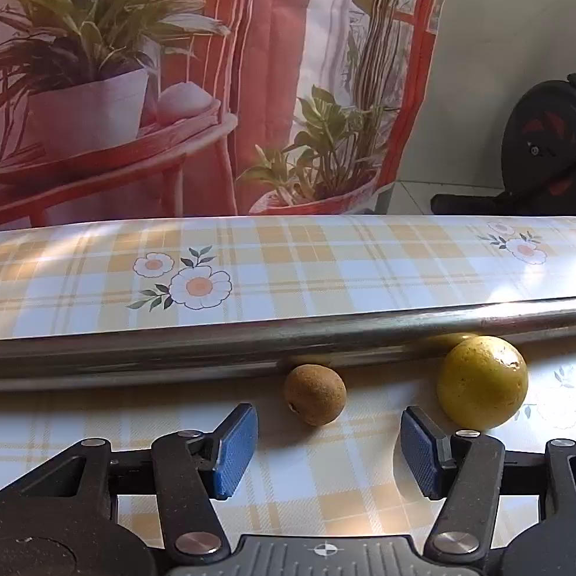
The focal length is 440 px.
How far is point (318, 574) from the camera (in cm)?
5.2
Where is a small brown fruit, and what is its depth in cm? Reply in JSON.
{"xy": [315, 393], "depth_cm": 19.3}
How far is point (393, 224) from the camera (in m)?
0.351
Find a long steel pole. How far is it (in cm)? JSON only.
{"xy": [160, 345], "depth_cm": 19.2}
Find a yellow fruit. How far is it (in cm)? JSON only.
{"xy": [483, 381], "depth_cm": 19.5}
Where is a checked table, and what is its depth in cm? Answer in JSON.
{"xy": [43, 290], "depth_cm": 23.8}
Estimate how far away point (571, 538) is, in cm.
5.4
